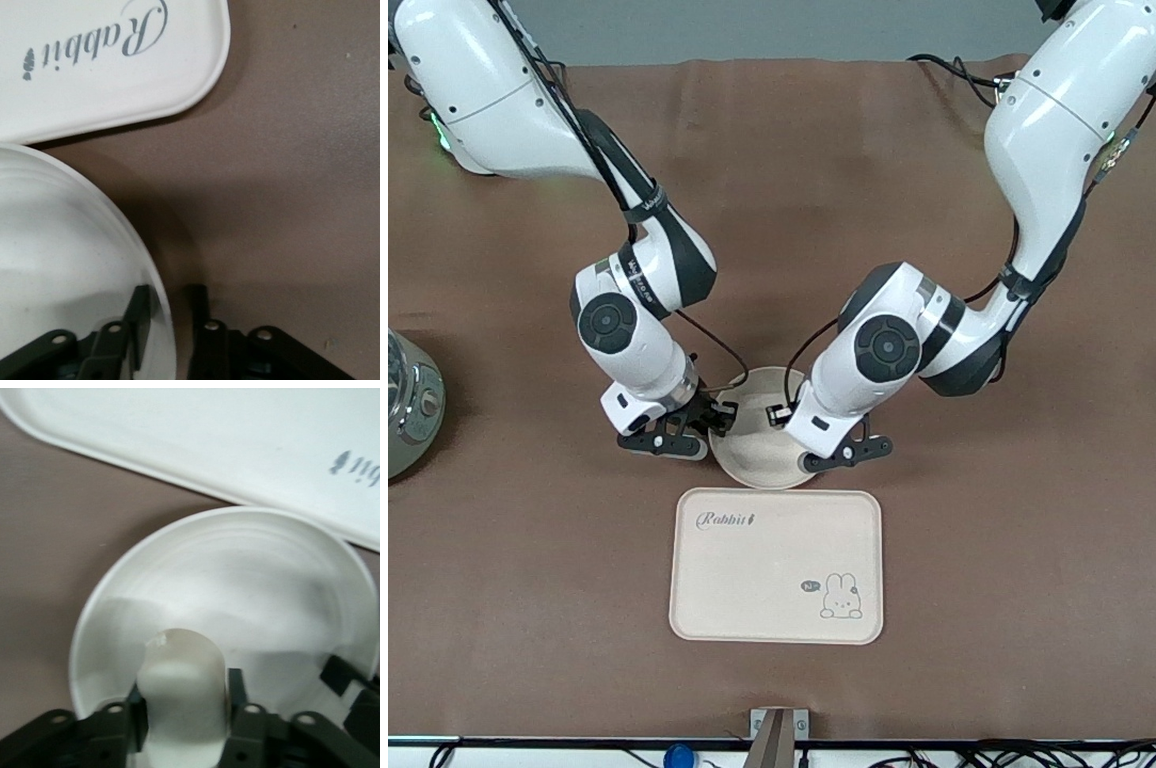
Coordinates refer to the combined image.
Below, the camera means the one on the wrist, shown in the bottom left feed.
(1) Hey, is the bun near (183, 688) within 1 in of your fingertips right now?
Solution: Nope.
